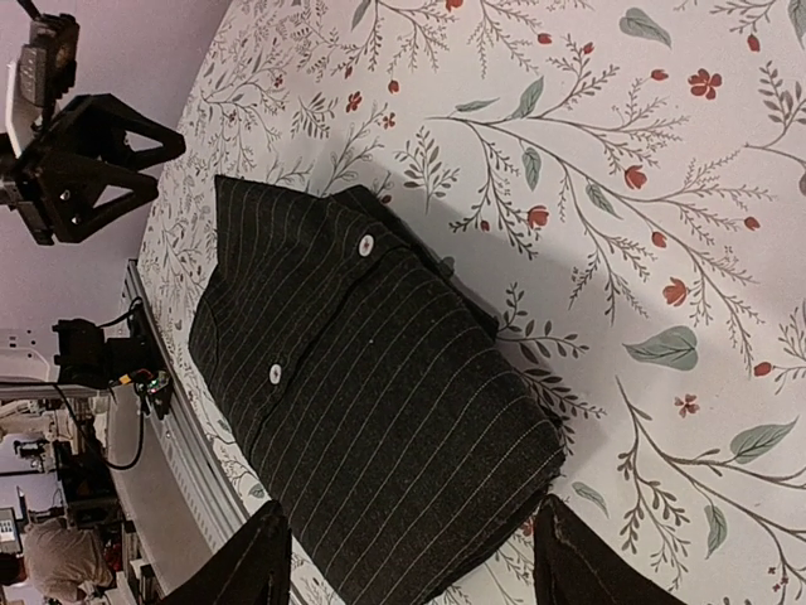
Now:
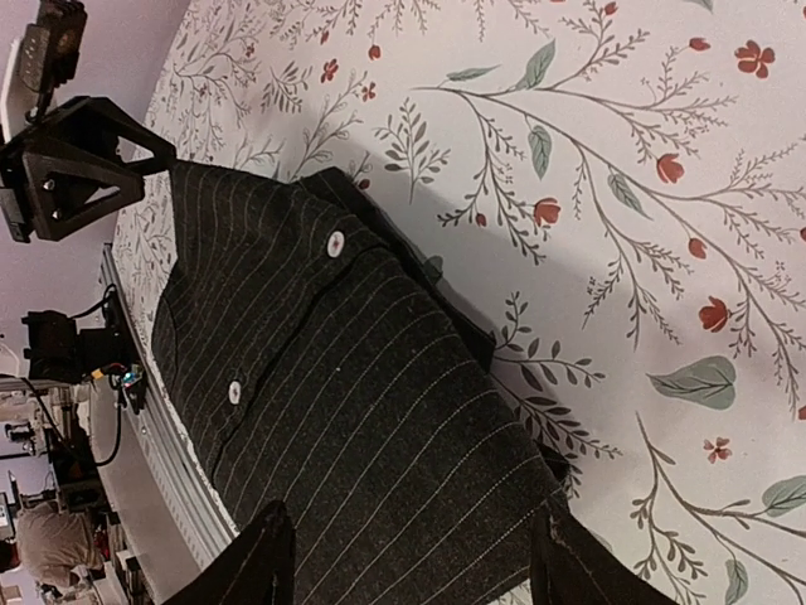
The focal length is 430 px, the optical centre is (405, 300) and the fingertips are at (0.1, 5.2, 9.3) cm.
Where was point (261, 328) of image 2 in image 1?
[300, 317]
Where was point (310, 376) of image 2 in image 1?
[346, 350]
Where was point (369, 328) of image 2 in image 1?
[396, 307]
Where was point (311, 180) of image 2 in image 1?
[340, 196]
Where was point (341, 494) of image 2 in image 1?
[373, 445]
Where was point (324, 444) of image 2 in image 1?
[358, 404]
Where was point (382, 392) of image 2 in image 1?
[408, 354]
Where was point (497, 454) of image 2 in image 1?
[499, 391]
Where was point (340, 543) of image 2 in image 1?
[370, 492]
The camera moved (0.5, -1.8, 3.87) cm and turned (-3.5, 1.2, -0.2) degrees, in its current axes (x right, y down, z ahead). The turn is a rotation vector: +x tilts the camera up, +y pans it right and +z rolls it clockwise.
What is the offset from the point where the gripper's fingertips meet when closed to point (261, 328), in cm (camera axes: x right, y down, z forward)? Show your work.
Match in image 1: (300, 317)
Lens distortion: small
With the camera's turn undone = (300, 317) rotated by (3.5, -1.2, 0.2) degrees = (290, 290)
Parallax in y = 290 - 328 = -38 px
Pixels from centre = 290 - 300 = -10 px
Depth = (focal length × move down - pixels from centre × move ahead) / parallax = (430 × (-1.8) - (-10) × 3.87) / (-38) = (-774 - (-38.7)) / (-38) = -735.3 / (-38) = 19.3 cm
Right of the camera ≈ -6.7 cm
Down from the camera ≈ 1.3 cm
Offset = (right, down, depth) - fingertips = (-6.7, 1.3, 19.3) - (0.1, 5.2, 9.3) = (-6.8, -3.9, 10.0) cm
Between the fingers? no
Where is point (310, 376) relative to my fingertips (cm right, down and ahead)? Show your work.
Match in image 1: (346, 350)
Lens distortion: small
With the camera's turn undone = (346, 350) rotated by (3.5, -1.2, 0.2) degrees = (337, 323)
Parallax in y = 323 - 376 = -53 px
Pixels from centre = 323 - 300 = 23 px
Depth = (focal length × move down - pixels from centre × move ahead) / parallax = (430 × (-1.8) - 23 × 3.87) / (-53) = (-774 - 89.01) / (-53) = -863.01 / (-53) = 16.3 cm
Right of the camera ≈ -3.7 cm
Down from the camera ≈ 3.0 cm
Offset = (right, down, depth) - fingertips = (-3.7, 3.0, 16.3) - (0.1, 5.2, 9.3) = (-3.8, -2.2, 7.0) cm
Between the fingers? no
